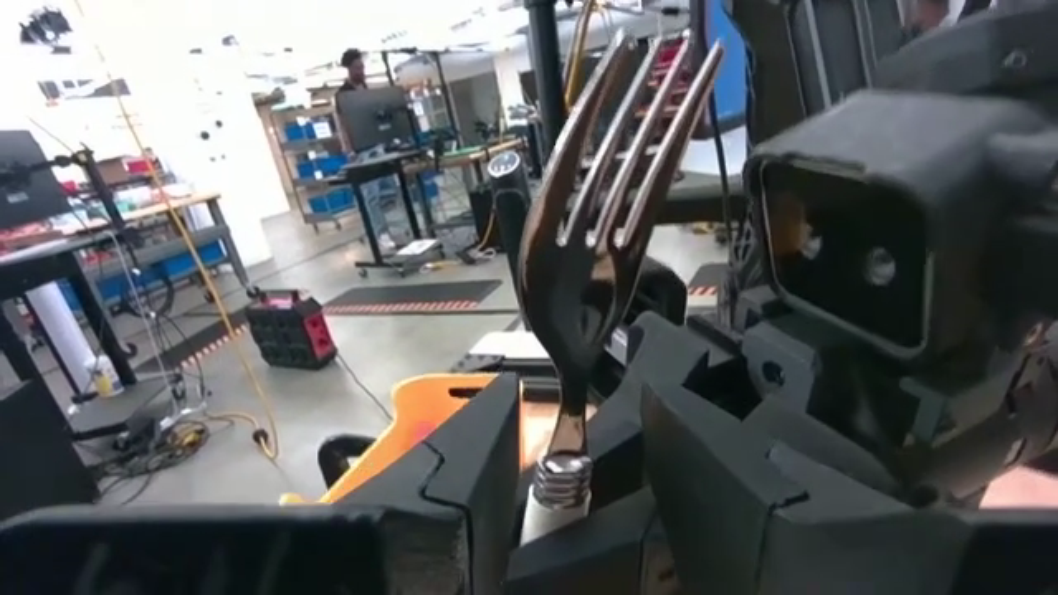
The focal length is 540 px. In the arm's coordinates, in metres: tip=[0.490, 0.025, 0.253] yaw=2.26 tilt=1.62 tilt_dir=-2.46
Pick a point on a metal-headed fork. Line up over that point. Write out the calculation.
Metal-headed fork: pixel (572, 306)
Going straight down, the gripper lands at: (583, 395)
Gap right in the picture ≈ 0.000 m
Gap up in the picture ≈ -0.001 m
Picture right, in the arm's axes = (cos(yaw), sin(yaw)) = (cos(2.26), sin(2.26)) = (-0.636, 0.772)
Picture up, in the arm's axes = (-sin(yaw), cos(yaw)) = (-0.772, -0.636)
Move = gap right × picture right + gap up × picture up = 0.000 × (-0.636, 0.772) + (-0.001) × (-0.772, -0.636) = (0.001, 0.001) m
New position = tip + move = (0.490, 0.025) + (0.001, 0.001) = (0.491, 0.026) m
Length of the move = √(0.001² + 0.001²) = 0.001 m
Lined up to begin with (within 0.02 m)? 0.001 < 0.02, so yes
